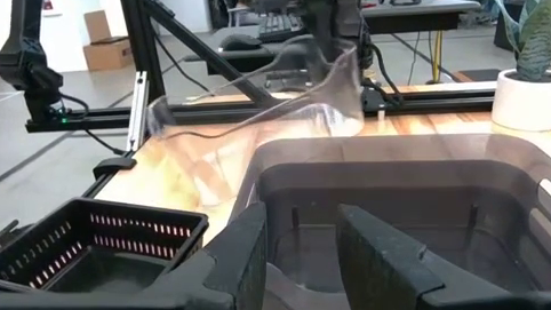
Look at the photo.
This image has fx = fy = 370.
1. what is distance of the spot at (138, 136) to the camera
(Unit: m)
It's roughly 0.604m from the lens.
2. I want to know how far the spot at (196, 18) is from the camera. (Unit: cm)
About 435.5cm.
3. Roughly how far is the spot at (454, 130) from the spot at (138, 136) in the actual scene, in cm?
50.1cm or so.
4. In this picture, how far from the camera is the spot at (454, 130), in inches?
Depth: 22.8in.
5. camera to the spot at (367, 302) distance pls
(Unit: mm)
About 84mm from the camera.
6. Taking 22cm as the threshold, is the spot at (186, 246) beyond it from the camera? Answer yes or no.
yes
